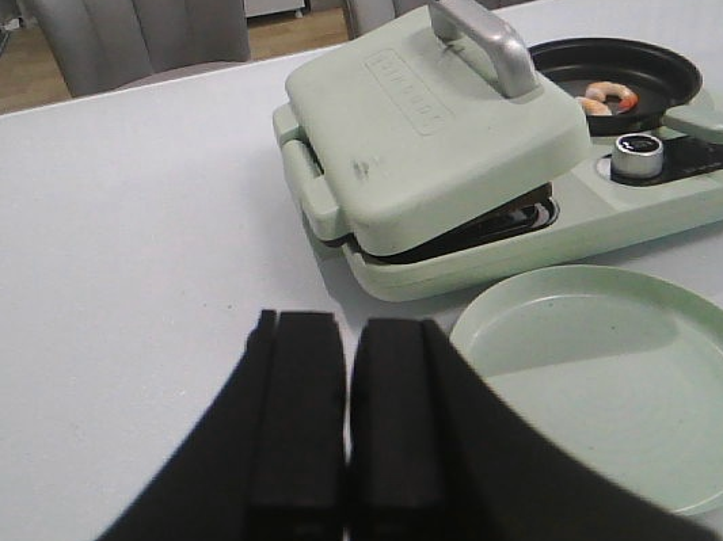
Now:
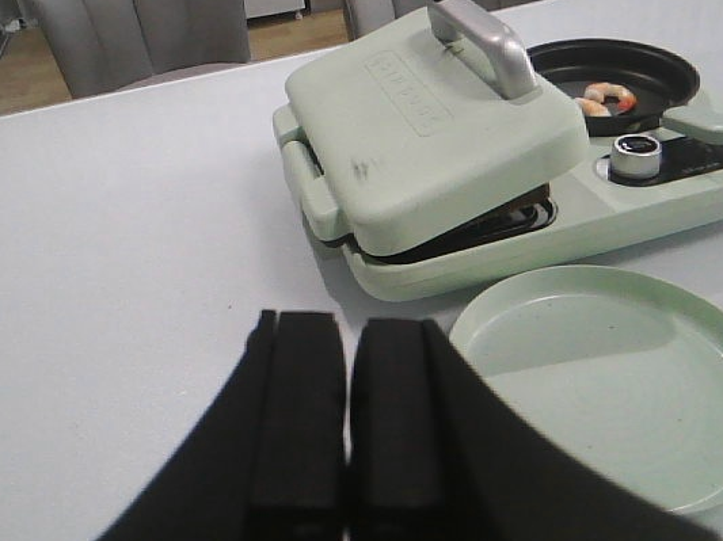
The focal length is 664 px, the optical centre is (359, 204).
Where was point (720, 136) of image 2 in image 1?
[722, 135]
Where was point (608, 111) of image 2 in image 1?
[609, 111]
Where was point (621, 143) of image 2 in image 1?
[623, 142]
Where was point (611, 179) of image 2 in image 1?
[612, 179]
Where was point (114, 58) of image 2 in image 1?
[114, 57]
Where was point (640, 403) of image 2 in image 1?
[642, 404]
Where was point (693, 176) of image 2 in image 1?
[695, 176]
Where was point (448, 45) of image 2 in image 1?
[449, 44]
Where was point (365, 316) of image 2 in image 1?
[365, 316]
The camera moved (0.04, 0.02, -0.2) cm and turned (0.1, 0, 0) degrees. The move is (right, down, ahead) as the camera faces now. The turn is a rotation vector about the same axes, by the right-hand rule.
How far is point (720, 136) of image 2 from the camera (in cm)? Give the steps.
In image 1: (722, 135)
Lens distortion: small
Without the rotation = (722, 135) rotated by (-0.1, 0, 0) degrees = (722, 136)
Disparity in x = 722 - 720 = 2 px, too small to triangulate
Depth by eye ≈ 44.9 cm
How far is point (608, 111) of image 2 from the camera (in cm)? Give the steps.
In image 1: (609, 111)
Lens distortion: small
Without the rotation = (609, 111) rotated by (-0.1, 0, 0) degrees = (609, 112)
Disparity in x = 609 - 608 = 1 px, too small to triangulate
Depth by eye ≈ 56.9 cm
